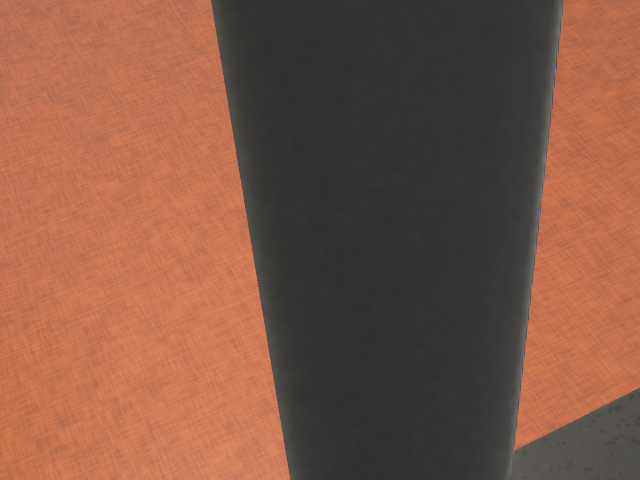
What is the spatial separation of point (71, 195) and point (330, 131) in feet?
5.597

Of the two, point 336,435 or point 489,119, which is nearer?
point 489,119

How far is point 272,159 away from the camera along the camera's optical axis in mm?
218

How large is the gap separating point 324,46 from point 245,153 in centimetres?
5.1

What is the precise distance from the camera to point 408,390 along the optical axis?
256mm

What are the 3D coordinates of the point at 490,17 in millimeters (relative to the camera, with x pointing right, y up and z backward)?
(34, 44, -186)

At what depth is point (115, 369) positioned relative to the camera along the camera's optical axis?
1.586 meters

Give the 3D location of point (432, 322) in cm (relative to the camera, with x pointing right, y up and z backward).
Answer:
(2.9, -2.1, -24.0)

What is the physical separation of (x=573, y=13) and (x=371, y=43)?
2.139m

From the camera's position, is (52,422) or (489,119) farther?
(52,422)

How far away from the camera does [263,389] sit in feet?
5.118

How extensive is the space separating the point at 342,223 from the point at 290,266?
2.7 centimetres

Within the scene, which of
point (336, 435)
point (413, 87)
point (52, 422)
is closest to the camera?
point (413, 87)

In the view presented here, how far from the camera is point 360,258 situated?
8.87 inches

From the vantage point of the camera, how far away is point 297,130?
20.7 cm

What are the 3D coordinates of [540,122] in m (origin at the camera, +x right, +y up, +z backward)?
(0.052, 0.028, -0.220)

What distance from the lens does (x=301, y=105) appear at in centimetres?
20.1

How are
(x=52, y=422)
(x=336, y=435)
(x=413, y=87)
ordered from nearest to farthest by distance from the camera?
(x=413, y=87), (x=336, y=435), (x=52, y=422)

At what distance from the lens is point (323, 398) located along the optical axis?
0.271 m

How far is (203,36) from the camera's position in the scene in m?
2.137

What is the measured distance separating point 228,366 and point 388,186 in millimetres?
1408

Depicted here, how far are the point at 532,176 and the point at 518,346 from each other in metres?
0.067
